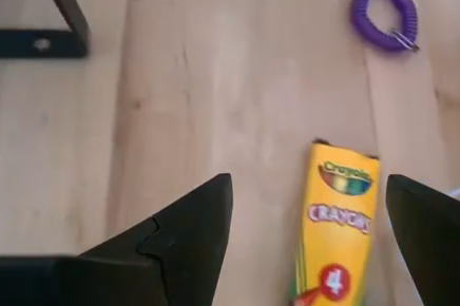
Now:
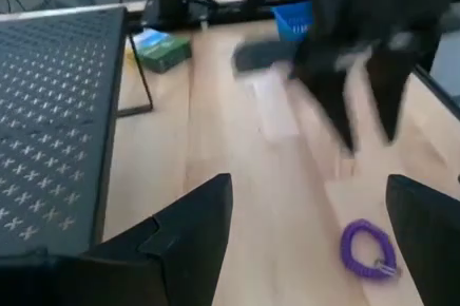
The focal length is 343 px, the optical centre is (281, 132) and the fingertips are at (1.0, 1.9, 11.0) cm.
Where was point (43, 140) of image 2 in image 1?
out of view
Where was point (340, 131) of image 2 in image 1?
out of view
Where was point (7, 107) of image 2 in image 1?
out of view
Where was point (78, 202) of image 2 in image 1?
out of view
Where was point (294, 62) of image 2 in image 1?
out of view
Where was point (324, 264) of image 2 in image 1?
[327, 18]
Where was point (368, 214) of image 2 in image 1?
out of view
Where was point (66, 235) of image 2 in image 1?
out of view
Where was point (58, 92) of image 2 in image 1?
out of view
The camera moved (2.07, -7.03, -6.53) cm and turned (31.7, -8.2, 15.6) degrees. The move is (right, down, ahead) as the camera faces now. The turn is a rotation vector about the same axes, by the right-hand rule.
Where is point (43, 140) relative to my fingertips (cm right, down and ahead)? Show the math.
Match in image 1: out of view, so can't triangulate
Depth ≈ 20.5 cm
Right of the camera ≈ -14.4 cm
Down from the camera ≈ 0.5 cm
Offset = (right, down, depth) - fingertips = (-14.4, 0.5, 20.5) - (1.0, 1.9, 11.0) = (-15.4, -1.4, 9.5) cm
Between the fingers? no
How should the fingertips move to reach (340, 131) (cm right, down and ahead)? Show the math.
Match in image 1: out of view, so can't triangulate
Depth ≈ 26.0 cm
Right of the camera = (x - centre x) × depth / focal length = (340 - 281) × 26.0 / 343 = 4.5 cm
Down from the camera = (y - centre y) × depth / focal length = (131 - 132) × 26.0 / 343 = -0.1 cm
Offset = (right, down, depth) - fingertips = (4.5, -0.1, 26.0) - (1.0, 1.9, 11.0) = (3.5, -2.0, 15.0) cm
Between the fingers? no
